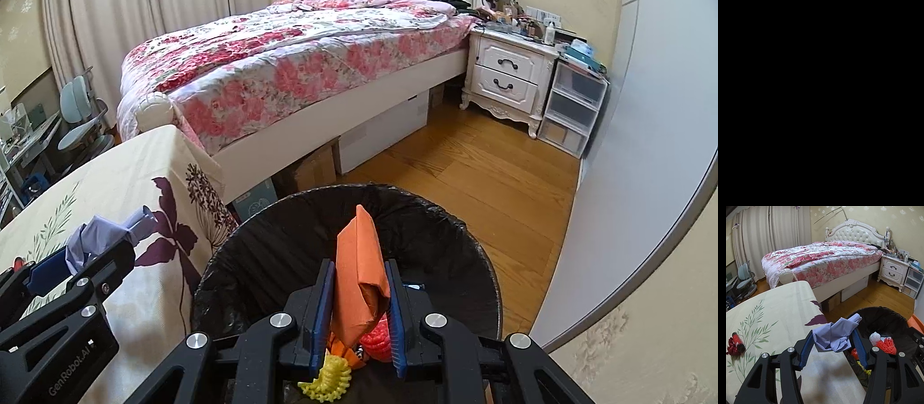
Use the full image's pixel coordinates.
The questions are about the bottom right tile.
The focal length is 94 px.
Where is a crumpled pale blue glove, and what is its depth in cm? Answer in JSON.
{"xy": [835, 337], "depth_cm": 10.4}
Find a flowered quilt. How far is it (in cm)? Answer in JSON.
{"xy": [820, 257], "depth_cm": 66.8}
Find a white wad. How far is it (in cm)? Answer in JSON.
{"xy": [874, 337], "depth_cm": 31.3}
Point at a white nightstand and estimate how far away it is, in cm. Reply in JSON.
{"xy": [893, 271], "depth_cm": 130.0}
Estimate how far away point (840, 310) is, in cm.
111.3
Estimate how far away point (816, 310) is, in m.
0.22
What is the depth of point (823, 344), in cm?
10.1
